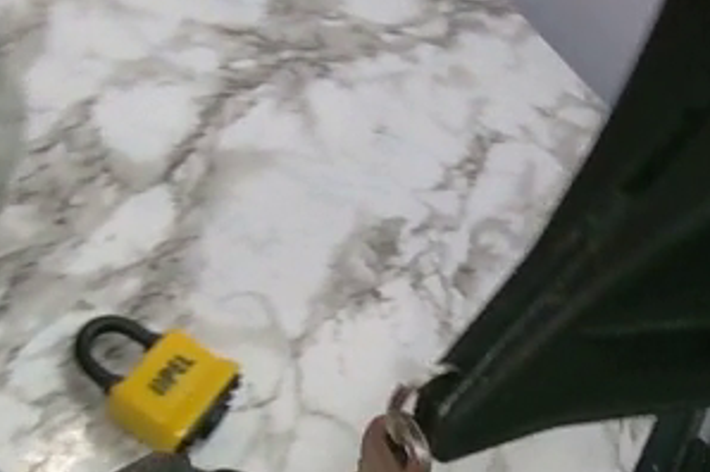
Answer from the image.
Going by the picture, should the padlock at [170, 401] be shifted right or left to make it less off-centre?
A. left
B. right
B. right
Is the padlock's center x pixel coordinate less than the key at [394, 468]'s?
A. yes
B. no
A. yes
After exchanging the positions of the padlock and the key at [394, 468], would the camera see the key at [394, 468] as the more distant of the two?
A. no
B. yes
B. yes
